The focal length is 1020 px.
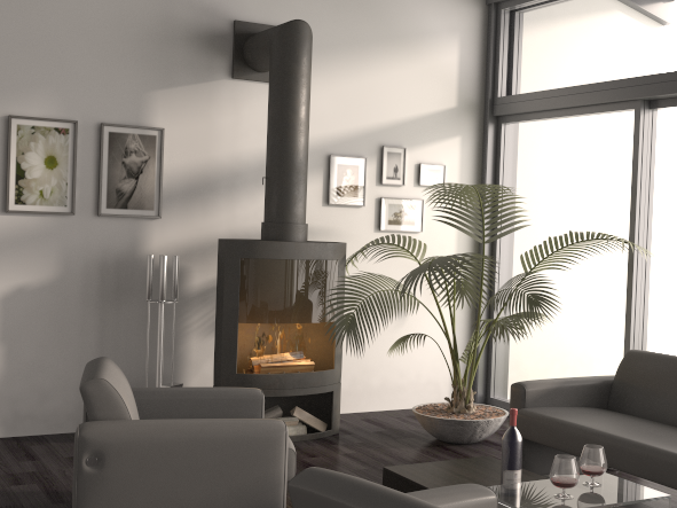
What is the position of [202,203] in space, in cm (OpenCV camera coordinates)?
(-89, -33, 677)

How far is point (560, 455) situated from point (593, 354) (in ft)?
15.1

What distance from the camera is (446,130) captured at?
7580 mm

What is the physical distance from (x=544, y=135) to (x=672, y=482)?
4.15 m

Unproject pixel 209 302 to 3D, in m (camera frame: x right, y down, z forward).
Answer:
(-0.85, 0.32, 6.83)

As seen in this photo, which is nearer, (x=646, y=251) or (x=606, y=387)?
(x=606, y=387)

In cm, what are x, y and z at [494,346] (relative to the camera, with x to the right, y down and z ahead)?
(119, 71, 768)

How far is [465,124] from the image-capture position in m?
7.65

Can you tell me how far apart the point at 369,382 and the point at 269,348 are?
1.03 metres

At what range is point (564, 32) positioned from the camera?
26.3ft

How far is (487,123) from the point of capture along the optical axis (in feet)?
25.1

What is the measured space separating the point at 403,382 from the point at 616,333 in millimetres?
2090

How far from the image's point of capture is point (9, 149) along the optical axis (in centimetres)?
621

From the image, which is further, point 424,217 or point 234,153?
point 424,217

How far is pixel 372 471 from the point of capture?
563cm

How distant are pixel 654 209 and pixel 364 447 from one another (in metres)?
3.79

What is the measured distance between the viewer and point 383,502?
2.47 metres

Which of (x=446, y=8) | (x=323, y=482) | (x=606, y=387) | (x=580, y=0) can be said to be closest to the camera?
(x=323, y=482)

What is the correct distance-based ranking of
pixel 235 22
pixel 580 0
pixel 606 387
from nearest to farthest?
pixel 606 387 → pixel 235 22 → pixel 580 0

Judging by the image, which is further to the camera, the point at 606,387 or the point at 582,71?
the point at 582,71

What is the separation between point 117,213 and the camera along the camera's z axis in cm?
652

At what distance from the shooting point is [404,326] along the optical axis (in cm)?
750

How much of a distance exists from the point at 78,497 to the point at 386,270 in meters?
3.70
